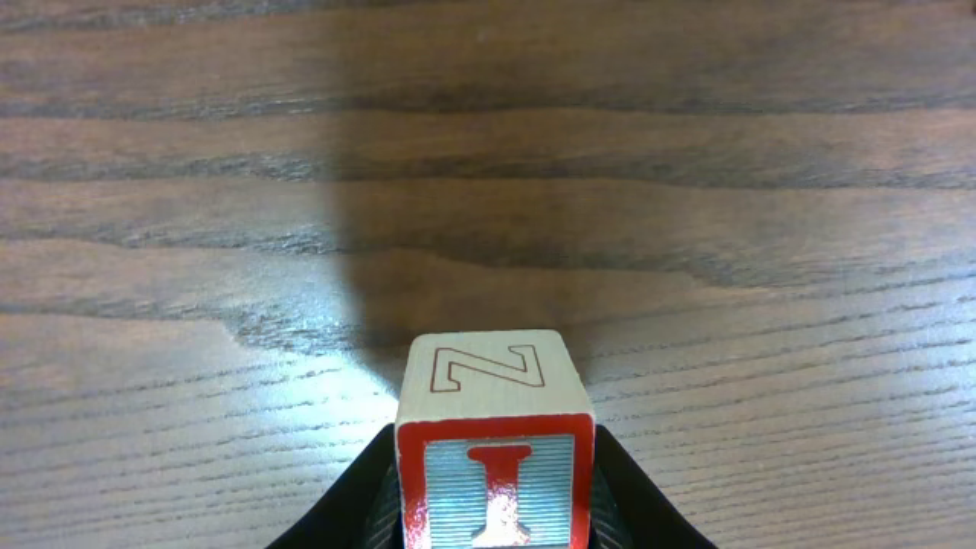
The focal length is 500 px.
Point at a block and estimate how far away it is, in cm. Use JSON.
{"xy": [496, 424], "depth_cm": 7.3}
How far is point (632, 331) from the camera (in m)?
0.10
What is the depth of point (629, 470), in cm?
7.3
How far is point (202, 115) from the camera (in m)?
0.08
